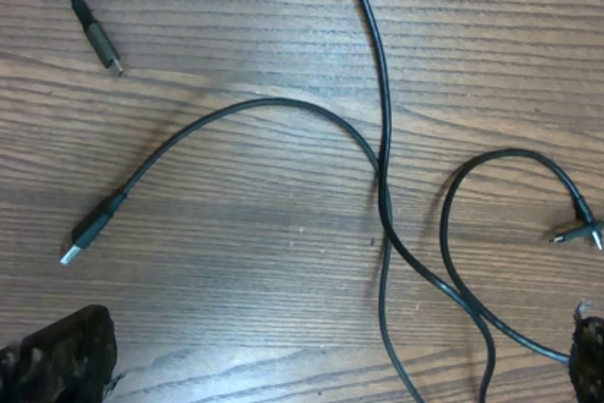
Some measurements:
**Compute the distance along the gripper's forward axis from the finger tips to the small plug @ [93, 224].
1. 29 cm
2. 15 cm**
2

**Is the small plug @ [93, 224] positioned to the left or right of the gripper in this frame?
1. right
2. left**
2

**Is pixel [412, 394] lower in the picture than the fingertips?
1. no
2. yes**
2

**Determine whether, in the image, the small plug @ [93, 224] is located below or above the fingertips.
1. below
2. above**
2

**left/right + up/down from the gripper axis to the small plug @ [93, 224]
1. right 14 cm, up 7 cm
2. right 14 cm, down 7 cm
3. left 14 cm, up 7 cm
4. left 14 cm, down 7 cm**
4

